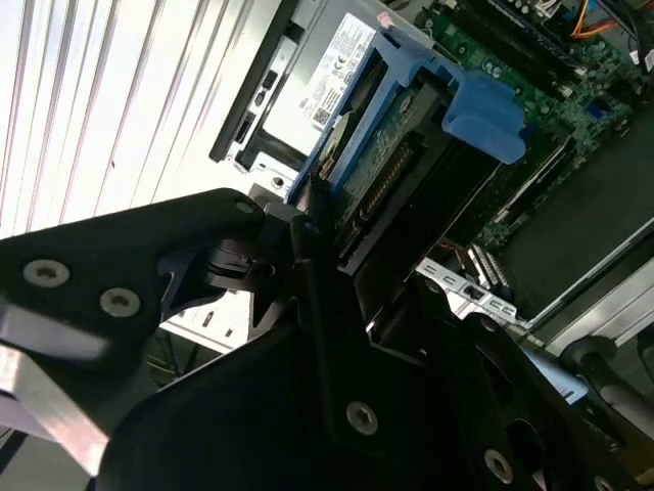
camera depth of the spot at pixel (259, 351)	7.5 cm
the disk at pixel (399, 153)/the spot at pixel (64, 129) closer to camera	The disk at pixel (399, 153)
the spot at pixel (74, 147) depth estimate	50.0 cm
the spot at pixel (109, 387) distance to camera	6.4 cm
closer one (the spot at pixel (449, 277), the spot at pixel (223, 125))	The spot at pixel (223, 125)
